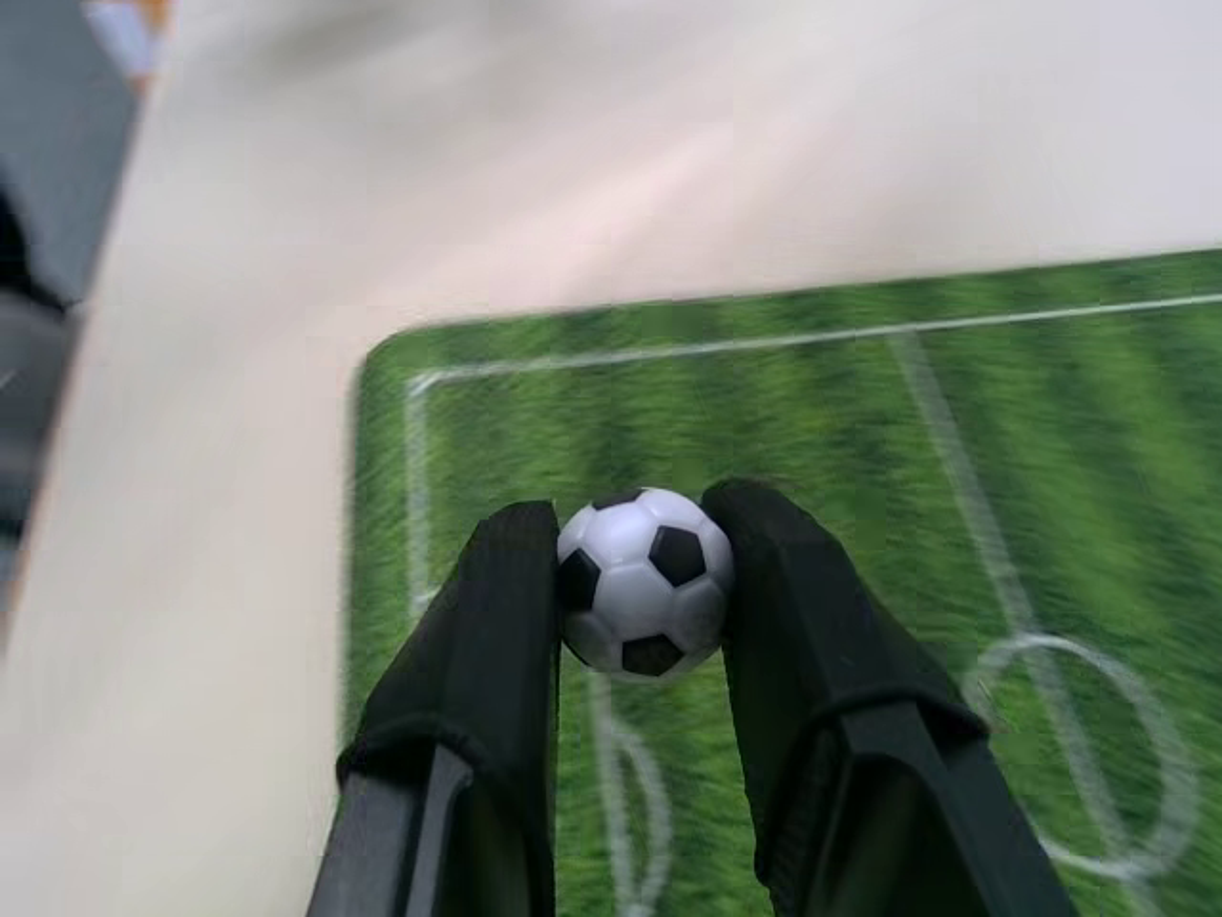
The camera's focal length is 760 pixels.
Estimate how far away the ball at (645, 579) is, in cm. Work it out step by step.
Physical span ~ 2.2 cm
Edge pixels: (645, 488), (645, 681)
Apparent span = 681 - 488 = 193 px
Depth = focal length * physical span / apparent span = 760 * 2.2 / 193 = 8.7 cm
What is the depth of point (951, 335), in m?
0.172
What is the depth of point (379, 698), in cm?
6.4
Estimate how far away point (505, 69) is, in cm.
22.8
